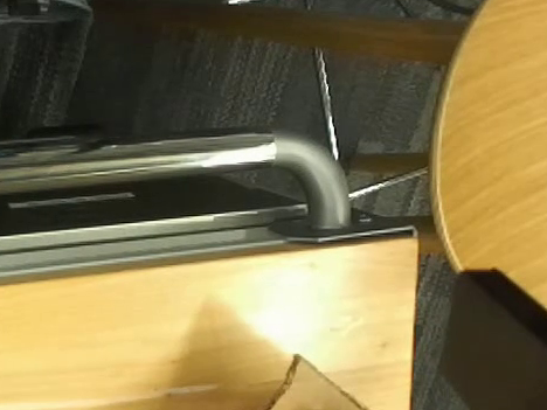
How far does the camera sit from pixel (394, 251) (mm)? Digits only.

509

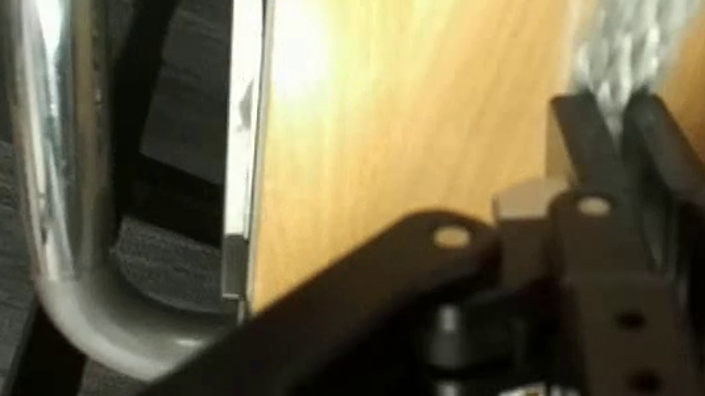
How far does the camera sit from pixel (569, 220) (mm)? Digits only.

126

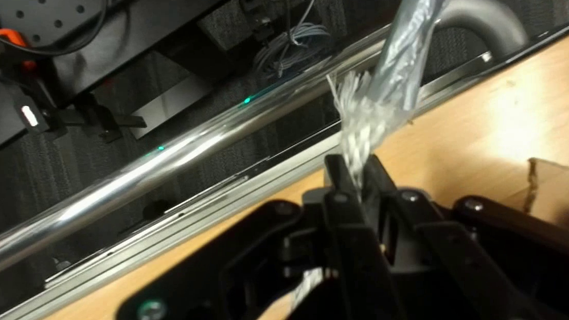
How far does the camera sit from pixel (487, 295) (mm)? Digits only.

77

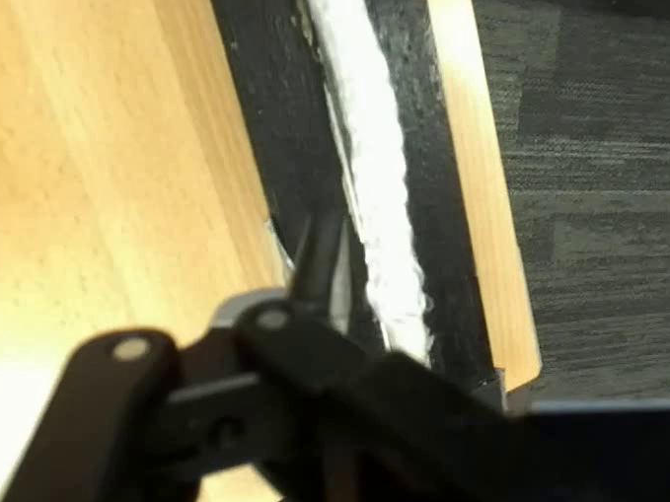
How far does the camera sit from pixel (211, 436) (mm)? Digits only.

113

